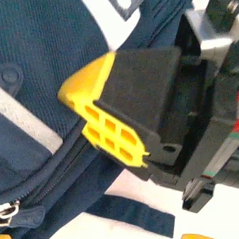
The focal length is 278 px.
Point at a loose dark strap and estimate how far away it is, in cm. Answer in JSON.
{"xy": [130, 214], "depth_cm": 27.9}
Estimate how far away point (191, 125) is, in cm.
12.8
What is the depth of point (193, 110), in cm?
13.2
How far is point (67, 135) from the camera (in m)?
0.165
